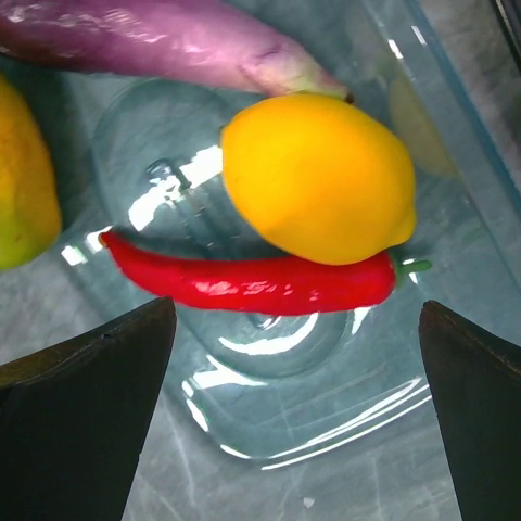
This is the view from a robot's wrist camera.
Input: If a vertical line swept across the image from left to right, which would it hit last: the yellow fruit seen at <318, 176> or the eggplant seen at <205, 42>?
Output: the yellow fruit
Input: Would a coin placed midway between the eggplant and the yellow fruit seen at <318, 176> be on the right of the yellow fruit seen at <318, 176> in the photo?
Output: no
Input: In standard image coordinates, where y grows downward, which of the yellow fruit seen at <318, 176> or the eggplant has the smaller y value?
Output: the eggplant
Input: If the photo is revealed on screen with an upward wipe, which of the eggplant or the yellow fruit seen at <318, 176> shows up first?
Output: the yellow fruit
